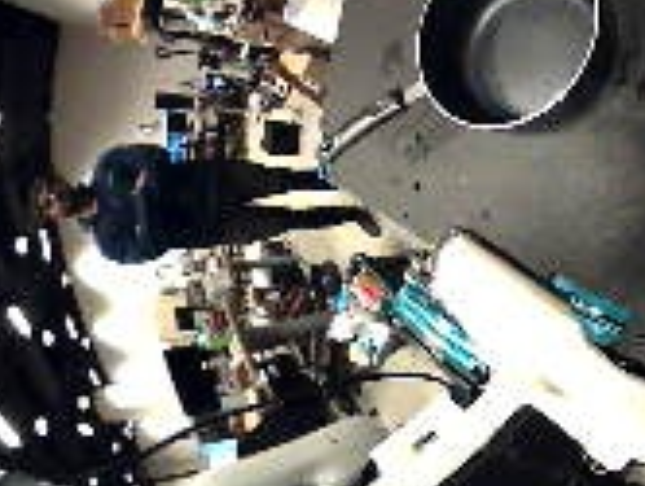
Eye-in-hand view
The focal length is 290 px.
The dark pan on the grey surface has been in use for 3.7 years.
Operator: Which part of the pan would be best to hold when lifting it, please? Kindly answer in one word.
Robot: Handle
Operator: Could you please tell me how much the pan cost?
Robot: Sorry, the photo can't show that.
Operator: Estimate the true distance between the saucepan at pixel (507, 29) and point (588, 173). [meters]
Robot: 0.19
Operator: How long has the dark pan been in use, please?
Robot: 3.7 years
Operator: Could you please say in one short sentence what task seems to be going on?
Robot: A robot arm seems to be working near a pan on a grey surface.
